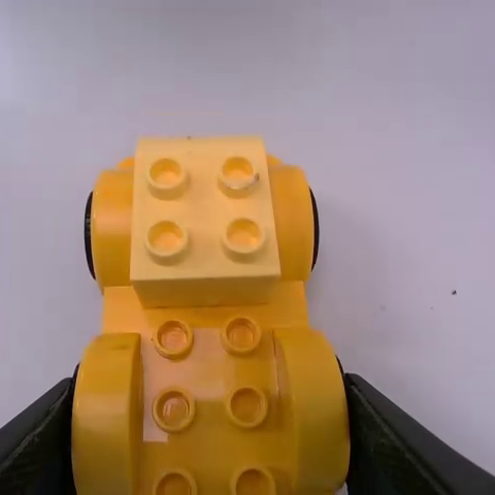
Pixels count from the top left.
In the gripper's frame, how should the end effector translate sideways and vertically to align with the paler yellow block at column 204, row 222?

Move 0.002 metres to the left and 0.040 metres up.

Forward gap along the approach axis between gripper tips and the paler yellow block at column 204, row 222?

Close to 0.013 metres.

